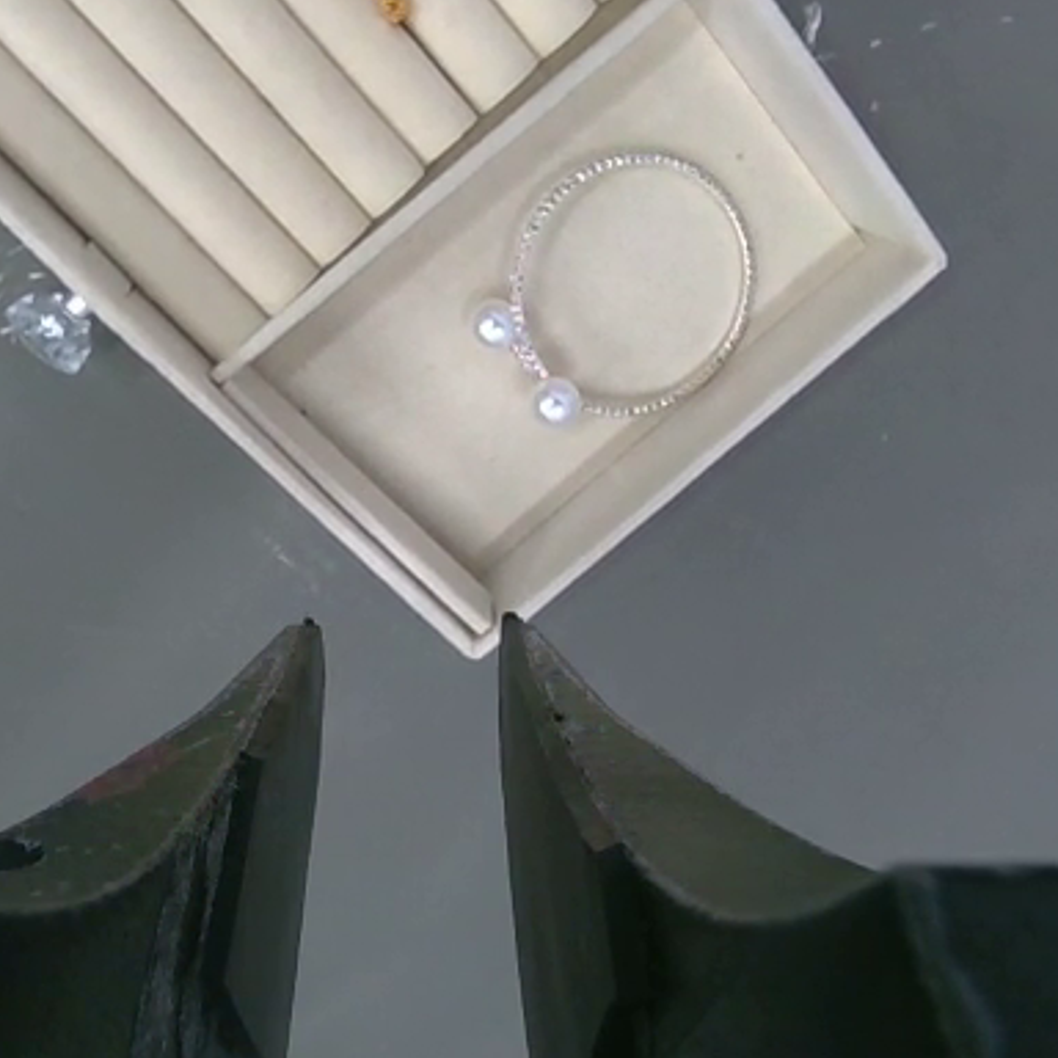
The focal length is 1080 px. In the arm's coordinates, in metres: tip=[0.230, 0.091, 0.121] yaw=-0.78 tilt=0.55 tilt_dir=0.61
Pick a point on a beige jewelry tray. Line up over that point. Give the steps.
Beige jewelry tray: pixel (398, 428)
Where the gripper would land: (364, 438)
Error right in the image ≈ 0.007 m
Error up in the image ≈ 0.003 m
Image right, in the arm's axes = (cos(yaw), sin(yaw)) = (cos(-0.78), sin(-0.78)) = (0.711, -0.703)
Image up, in the arm's axes = (-sin(yaw), cos(yaw)) = (0.703, 0.711)
Move = error right * image right + error up * image up = 0.007 * (0.711, -0.703) + 0.003 * (0.703, 0.711) = (0.007, -0.003) m
New position = tip + move = (0.230, 0.091) + (0.007, -0.003) = (0.237, 0.088) m
Distance to move = sqrt(0.007^2 + (-0.003)^2) = 0.008 m
Lined up before moving (within 0.02 m)? 0.008 < 0.02, so yes
